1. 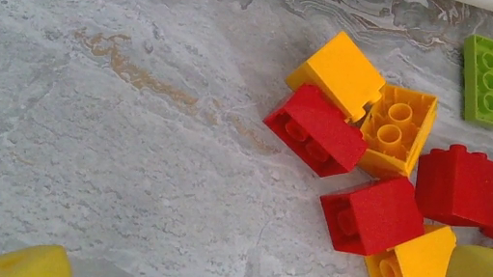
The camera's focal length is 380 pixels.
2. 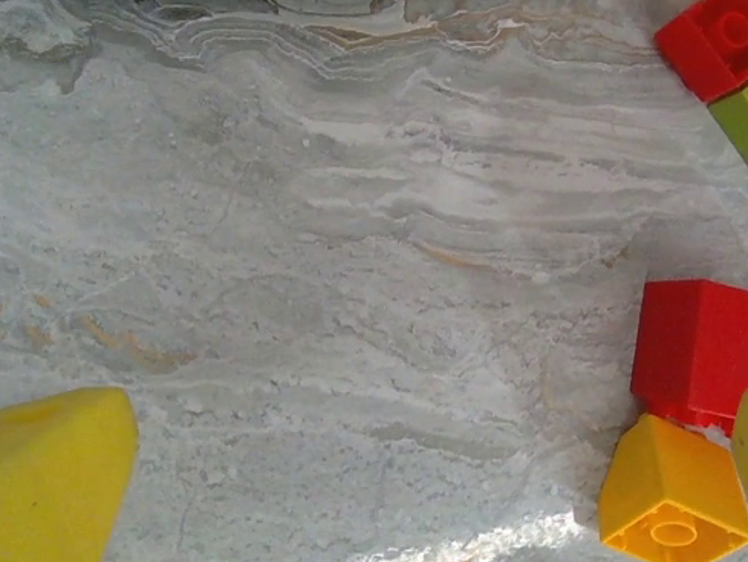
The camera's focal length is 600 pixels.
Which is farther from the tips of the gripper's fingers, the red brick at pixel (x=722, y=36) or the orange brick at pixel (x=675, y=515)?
The red brick.
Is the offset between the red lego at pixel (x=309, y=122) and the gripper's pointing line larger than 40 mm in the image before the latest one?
No.
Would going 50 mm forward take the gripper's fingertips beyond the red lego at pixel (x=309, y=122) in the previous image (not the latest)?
No.
